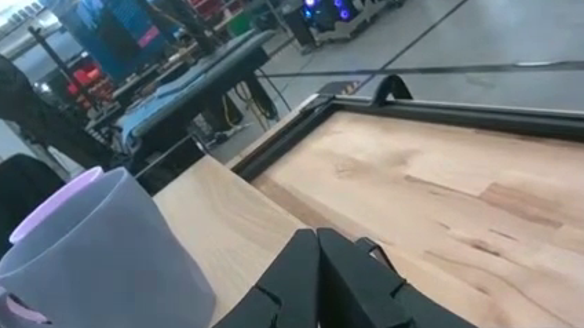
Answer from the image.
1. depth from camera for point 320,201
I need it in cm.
About 60.8 cm.
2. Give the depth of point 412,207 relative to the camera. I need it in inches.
About 19.3 in.
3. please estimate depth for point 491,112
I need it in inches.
About 21.0 in.
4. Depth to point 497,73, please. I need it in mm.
About 2500 mm.
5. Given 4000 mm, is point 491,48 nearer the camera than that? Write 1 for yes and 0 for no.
1
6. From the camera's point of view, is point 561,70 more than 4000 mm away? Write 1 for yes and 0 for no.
0
